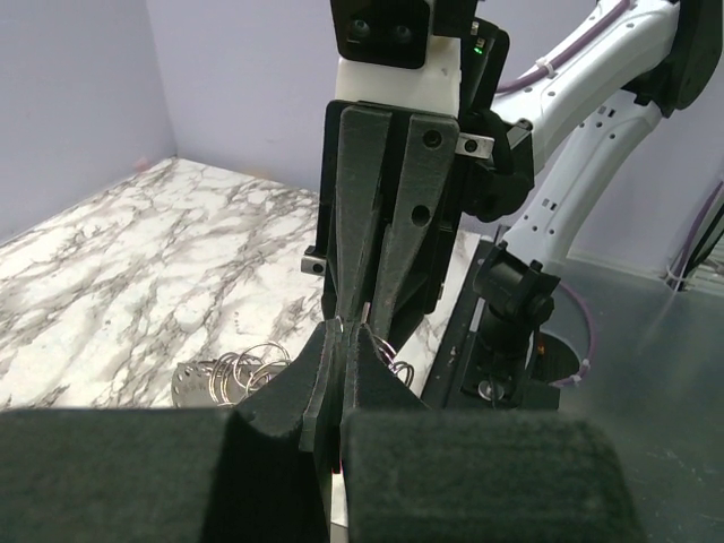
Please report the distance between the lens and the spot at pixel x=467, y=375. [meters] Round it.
0.55 m
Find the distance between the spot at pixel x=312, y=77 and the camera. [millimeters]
809 mm
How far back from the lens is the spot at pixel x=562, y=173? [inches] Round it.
18 in
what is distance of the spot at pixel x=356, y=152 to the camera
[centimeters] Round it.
19 cm
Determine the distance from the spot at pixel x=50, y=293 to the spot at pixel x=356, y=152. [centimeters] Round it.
63 cm
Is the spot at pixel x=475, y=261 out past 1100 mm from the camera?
No
